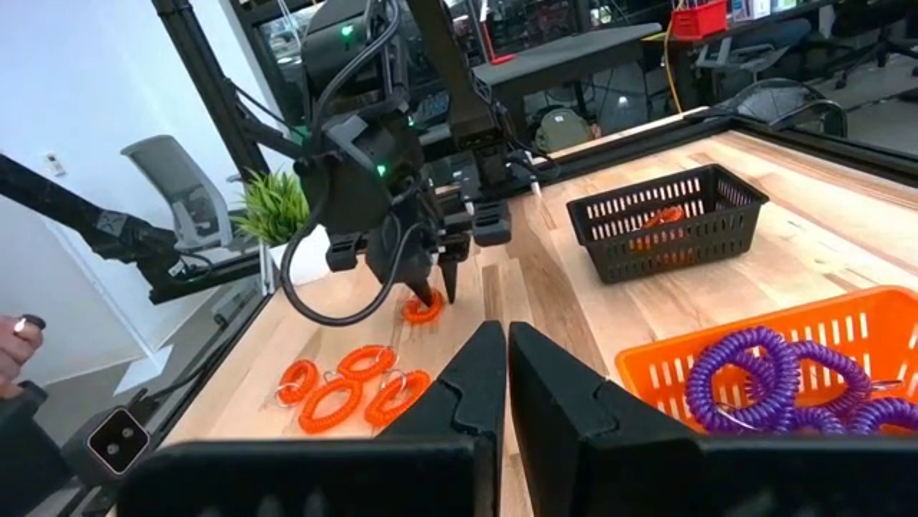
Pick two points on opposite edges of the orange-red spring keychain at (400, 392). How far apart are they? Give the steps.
Actual span: about 5.7 cm
Edges: (376, 425), (417, 370)
Span in the image = sqrt((417 - 376)^2 + (425 - 370)^2) = 69 px
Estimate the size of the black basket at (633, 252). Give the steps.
Actual span: about 14.9 cm
Edges: (586, 245), (768, 198)
Span in the image = sqrt((768 - 586)^2 + (245 - 198)^2) = 188 px
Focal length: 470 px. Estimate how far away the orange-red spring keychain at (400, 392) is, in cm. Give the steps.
Distance = focal length * actual span / span in the image = 470 * 5.7 / 69 = 38.8 cm
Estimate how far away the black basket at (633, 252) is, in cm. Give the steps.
Distance = focal length * actual span / span in the image = 470 * 14.9 / 188 = 37.2 cm
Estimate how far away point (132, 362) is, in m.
2.981
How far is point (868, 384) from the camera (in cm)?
23.7
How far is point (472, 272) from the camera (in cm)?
55.2
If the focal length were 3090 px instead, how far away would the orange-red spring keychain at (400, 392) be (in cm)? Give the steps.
Distance = focal length * actual span / span in the image = 3090 * 5.7 / 69 = 255.3 cm
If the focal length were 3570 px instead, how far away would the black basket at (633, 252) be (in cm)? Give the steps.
Distance = focal length * actual span / span in the image = 3570 * 14.9 / 188 = 282.9 cm
